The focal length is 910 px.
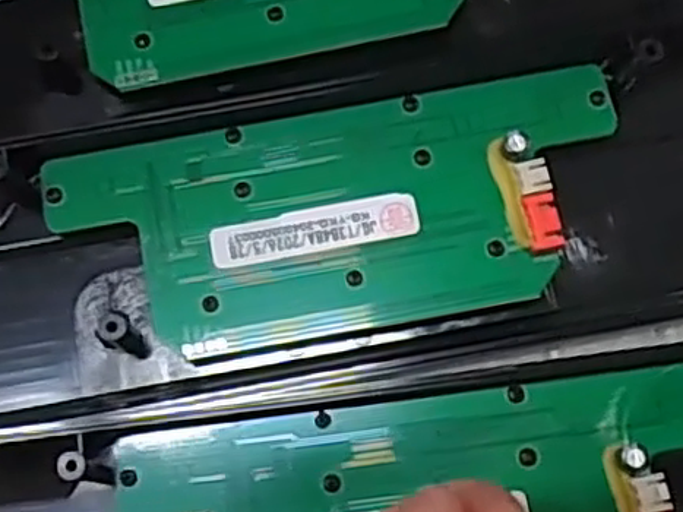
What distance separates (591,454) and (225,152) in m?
0.109

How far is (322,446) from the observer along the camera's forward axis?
0.673 feet

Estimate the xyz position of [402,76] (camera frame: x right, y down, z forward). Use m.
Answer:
(0.015, -0.044, 0.228)

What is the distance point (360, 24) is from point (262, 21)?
0.97 inches

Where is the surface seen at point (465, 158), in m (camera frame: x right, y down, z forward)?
(0.030, -0.023, 0.221)

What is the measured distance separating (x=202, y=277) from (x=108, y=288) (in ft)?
0.081

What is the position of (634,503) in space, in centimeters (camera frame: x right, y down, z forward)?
(6.3, 5.3, 19.9)

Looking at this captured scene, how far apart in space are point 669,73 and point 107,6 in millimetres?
145

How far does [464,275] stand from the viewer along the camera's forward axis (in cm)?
21.6

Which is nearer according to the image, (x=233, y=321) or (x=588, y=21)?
(x=233, y=321)

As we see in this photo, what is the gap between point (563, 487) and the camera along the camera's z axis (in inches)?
8.02

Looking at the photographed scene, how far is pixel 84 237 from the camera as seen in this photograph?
221 mm

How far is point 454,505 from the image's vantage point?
0.509 feet

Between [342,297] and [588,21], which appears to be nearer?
[342,297]

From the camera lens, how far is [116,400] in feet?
0.701

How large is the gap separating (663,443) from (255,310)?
9.6 centimetres

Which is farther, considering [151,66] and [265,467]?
[151,66]

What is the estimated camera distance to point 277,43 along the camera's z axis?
228mm

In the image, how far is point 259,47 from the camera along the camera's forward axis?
0.227m

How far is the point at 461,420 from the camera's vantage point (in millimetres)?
206
